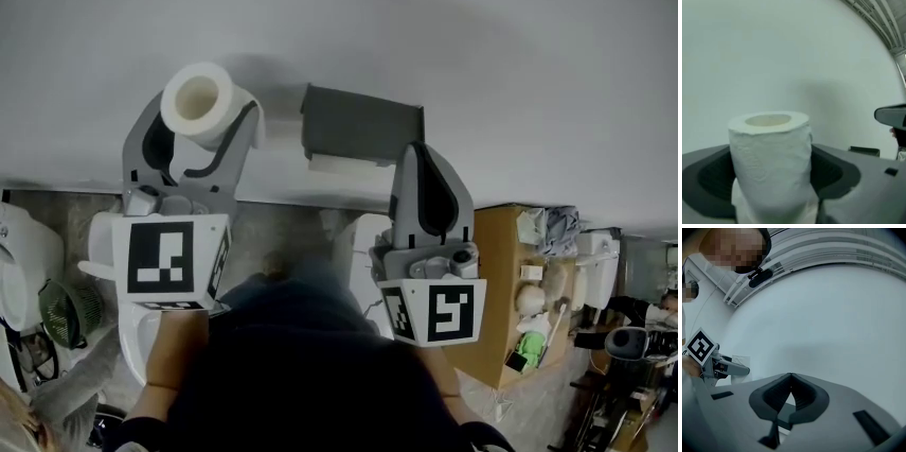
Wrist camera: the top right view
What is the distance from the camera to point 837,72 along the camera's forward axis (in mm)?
327

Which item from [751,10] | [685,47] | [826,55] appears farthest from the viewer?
[826,55]

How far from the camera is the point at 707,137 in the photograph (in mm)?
127

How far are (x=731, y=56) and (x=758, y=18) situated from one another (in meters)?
0.157

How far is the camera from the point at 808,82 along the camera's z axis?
24.9 centimetres

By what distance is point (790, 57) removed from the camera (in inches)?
9.12

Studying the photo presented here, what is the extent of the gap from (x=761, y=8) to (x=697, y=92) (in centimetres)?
31.4

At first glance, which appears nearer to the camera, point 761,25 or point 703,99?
point 703,99

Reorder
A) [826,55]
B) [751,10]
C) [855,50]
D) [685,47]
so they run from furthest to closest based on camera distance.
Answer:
[855,50] > [826,55] > [751,10] > [685,47]

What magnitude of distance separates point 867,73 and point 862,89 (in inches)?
6.90

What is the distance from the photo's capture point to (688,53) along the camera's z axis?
0.351 feet

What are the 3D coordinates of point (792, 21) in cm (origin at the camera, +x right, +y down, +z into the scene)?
(0.8, -30.1, 26.0)

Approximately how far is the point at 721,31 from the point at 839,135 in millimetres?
406

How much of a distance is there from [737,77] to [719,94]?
4.6 cm

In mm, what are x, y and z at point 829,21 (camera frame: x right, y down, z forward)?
(207, -452, 401)

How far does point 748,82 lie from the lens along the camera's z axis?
6.74 inches

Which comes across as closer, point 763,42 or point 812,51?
point 763,42

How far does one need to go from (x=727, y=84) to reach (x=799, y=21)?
0.336 m

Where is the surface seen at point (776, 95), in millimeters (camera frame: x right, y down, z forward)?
(-35, -33, 199)

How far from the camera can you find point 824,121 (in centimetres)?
26.2

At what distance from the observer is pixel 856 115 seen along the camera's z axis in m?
0.351

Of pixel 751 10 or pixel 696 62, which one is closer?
pixel 696 62

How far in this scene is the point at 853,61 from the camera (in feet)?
1.384
